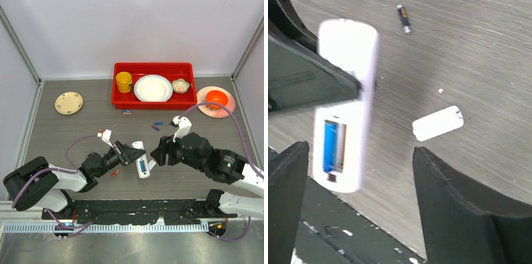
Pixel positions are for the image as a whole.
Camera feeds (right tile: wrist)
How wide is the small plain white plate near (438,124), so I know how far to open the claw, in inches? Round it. 1
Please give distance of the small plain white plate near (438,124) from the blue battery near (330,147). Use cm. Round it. 17
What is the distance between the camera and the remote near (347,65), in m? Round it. 0.21
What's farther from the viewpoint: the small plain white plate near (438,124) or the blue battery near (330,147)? small plain white plate
